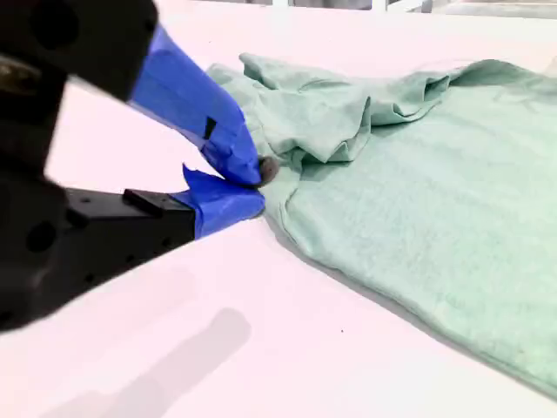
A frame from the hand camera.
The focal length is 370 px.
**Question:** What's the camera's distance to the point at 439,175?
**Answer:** The camera is 0.228 m from the point at 439,175.

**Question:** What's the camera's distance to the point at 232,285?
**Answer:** The camera is 0.167 m from the point at 232,285.

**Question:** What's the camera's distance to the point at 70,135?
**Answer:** The camera is 0.328 m from the point at 70,135.

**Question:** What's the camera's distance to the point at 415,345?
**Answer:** The camera is 0.137 m from the point at 415,345.

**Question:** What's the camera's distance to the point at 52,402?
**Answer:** The camera is 0.128 m from the point at 52,402.

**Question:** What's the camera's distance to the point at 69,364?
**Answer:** The camera is 0.140 m from the point at 69,364.

